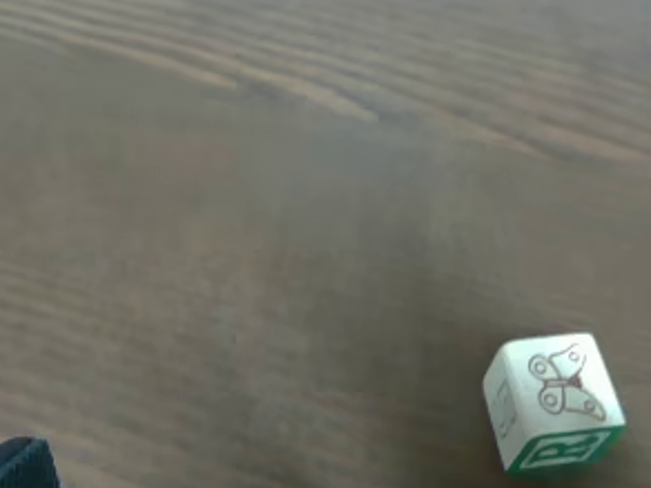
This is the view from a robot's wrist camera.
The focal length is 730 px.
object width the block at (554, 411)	0.04 meters
